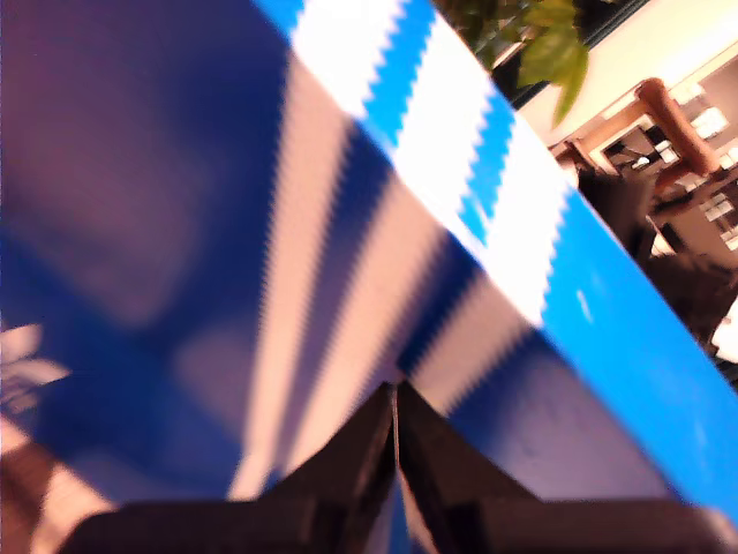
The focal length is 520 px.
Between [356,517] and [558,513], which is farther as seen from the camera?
[356,517]

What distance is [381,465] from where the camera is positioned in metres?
0.102

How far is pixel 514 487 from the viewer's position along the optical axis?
0.265 ft

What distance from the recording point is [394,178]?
105 mm

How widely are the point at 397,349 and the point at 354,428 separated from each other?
0.112 feet

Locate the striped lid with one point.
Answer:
(381,231)

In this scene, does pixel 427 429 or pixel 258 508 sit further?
pixel 427 429

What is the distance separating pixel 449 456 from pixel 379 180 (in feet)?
0.181

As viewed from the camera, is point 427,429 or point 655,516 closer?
point 655,516

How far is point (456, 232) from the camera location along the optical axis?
0.106 m

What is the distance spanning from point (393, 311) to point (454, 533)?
2.51 inches

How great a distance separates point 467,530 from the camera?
0.062m

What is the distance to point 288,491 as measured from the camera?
83 mm

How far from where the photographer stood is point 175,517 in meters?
0.057

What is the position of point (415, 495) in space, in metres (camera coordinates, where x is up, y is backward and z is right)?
(-0.040, -0.100, 0.006)

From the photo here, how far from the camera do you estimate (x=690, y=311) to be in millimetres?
378

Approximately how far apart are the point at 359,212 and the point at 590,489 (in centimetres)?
9.0

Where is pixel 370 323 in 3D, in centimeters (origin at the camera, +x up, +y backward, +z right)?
(-0.9, -13.3, -0.3)
